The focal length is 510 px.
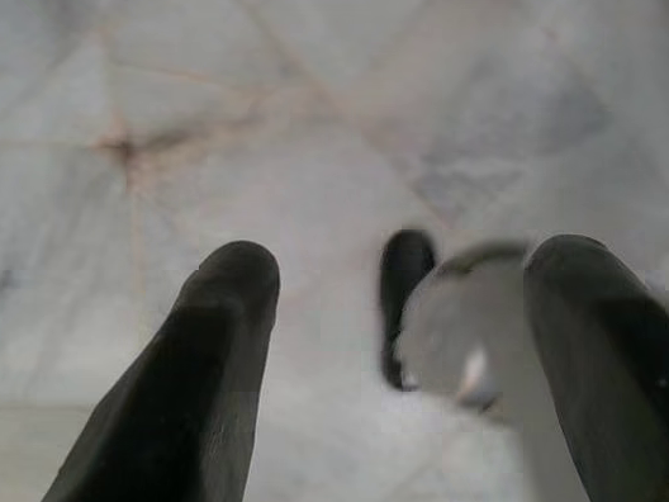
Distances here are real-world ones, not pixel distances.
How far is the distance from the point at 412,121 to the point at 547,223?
20.7cm

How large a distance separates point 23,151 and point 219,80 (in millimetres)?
250

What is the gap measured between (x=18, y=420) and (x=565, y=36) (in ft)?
2.685

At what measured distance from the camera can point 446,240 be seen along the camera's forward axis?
61.2 centimetres

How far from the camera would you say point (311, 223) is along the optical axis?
2.022 ft

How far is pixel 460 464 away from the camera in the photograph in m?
0.627

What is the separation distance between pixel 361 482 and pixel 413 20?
56.4 cm

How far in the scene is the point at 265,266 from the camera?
0.100 meters

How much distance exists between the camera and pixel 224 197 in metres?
0.617

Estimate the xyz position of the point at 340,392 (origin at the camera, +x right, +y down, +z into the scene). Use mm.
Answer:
(8, 175, 627)

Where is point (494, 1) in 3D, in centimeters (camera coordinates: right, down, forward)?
(18.8, -29.2, 58.4)

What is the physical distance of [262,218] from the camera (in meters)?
0.618

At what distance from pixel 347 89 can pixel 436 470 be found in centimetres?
48.0

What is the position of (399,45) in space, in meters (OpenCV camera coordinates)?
(0.077, -0.241, 0.592)

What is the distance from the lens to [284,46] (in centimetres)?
59.7

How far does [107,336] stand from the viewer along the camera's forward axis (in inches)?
25.09

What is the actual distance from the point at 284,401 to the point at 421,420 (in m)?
0.171

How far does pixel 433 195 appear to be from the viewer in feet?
1.994
